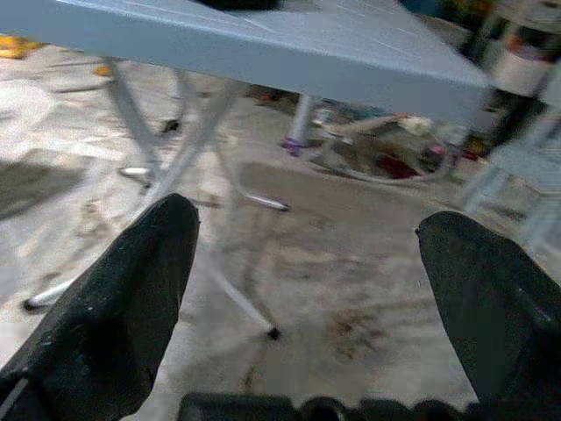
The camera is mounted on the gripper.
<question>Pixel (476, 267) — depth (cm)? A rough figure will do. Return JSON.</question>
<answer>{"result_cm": 8}</answer>
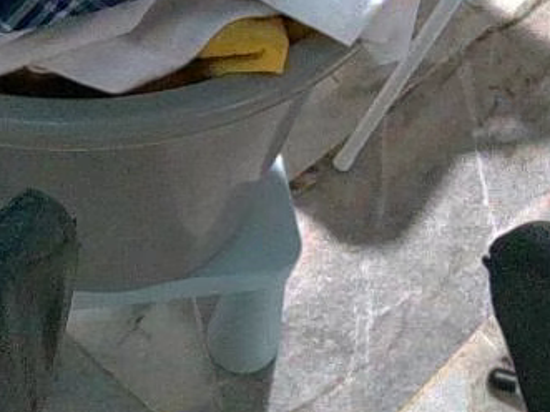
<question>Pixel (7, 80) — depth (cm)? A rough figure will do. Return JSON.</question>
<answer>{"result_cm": 23}</answer>
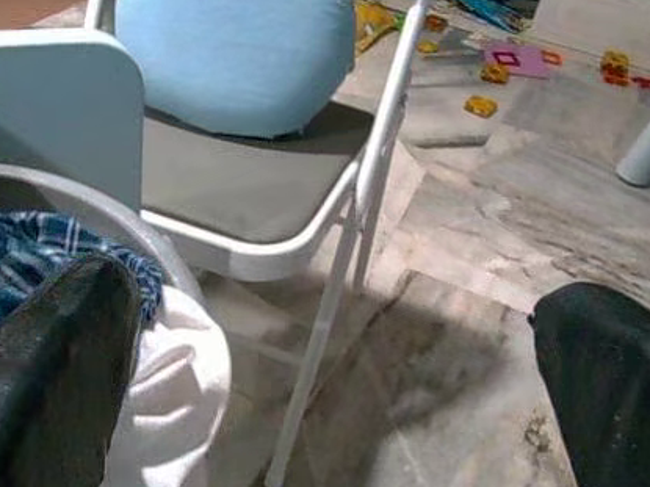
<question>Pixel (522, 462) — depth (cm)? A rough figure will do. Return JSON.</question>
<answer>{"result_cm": 97}</answer>
